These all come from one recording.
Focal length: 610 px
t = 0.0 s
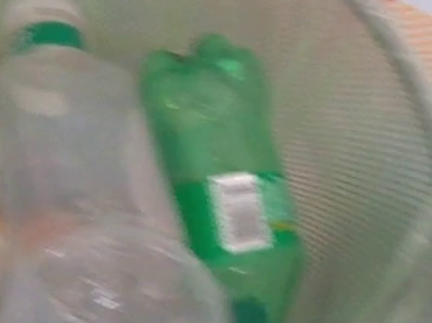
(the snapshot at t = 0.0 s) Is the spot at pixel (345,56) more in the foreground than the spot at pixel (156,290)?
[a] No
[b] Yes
a
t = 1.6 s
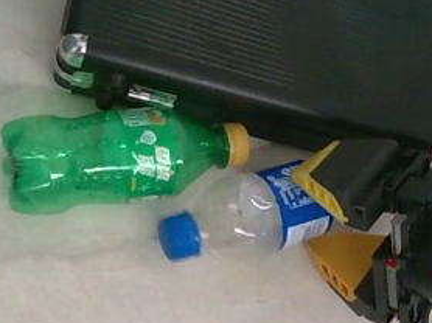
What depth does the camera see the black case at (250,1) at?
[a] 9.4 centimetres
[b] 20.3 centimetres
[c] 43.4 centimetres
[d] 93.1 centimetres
c
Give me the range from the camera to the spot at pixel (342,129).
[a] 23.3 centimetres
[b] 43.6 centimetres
b
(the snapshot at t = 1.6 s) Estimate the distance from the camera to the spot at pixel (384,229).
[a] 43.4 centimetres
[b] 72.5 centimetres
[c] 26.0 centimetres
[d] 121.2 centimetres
a
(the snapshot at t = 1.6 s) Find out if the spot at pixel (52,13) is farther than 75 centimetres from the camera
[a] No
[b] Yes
a
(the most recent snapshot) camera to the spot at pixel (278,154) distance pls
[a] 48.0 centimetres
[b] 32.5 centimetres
a
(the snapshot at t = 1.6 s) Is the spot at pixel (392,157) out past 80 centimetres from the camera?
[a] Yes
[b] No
b
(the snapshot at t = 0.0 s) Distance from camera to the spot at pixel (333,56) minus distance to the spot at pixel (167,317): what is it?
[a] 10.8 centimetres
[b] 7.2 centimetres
a
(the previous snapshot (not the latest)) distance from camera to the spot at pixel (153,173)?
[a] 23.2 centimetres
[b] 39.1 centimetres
a
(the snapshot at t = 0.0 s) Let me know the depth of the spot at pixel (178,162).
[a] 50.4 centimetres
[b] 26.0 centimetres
b
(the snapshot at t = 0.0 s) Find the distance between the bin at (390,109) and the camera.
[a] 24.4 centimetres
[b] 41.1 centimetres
a
